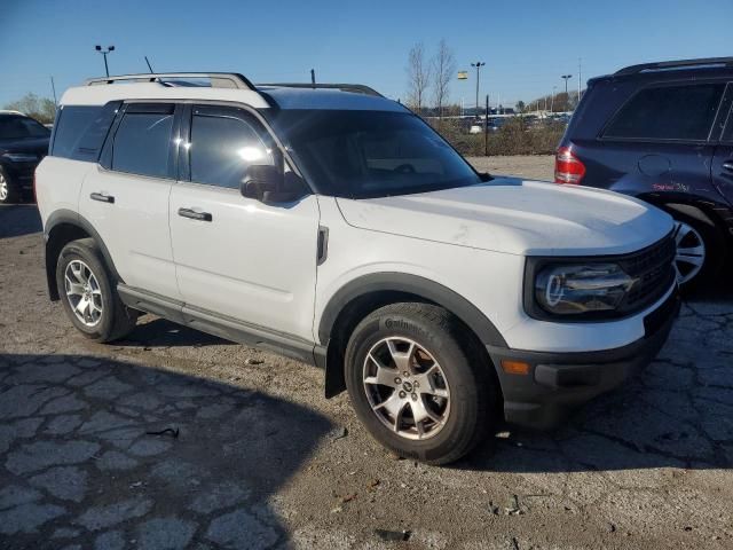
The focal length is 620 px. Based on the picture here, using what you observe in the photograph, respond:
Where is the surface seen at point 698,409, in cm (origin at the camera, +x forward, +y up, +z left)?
(350, -76, -187)

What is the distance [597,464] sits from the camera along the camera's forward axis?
9.99 feet

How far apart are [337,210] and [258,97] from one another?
3.21 feet

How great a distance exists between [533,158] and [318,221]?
19.7 m

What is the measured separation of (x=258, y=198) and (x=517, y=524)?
2036mm

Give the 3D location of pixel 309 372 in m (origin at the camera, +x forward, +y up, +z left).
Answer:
(4.17, -0.66, 0.38)

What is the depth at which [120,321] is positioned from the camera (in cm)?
459

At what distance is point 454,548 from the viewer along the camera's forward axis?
247 centimetres

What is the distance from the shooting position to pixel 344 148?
3650 mm

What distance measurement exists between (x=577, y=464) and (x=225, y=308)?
215 cm

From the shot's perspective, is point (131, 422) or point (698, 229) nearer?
point (131, 422)

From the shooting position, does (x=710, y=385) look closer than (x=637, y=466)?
No

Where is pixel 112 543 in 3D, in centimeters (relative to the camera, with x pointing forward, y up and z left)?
(251, -109, 103)

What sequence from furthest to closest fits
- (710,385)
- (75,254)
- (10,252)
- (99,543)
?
1. (10,252)
2. (75,254)
3. (710,385)
4. (99,543)

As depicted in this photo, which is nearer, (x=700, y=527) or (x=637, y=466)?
(x=700, y=527)

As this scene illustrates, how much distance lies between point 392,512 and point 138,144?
301 cm

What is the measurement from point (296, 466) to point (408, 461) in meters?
0.56

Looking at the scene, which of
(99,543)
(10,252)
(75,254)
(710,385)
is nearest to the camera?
(99,543)

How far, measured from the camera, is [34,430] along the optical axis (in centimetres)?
346

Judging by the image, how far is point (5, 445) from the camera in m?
3.30

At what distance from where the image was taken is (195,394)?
3.88 metres

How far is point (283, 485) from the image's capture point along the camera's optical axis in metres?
2.91

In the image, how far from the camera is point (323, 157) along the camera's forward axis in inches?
138
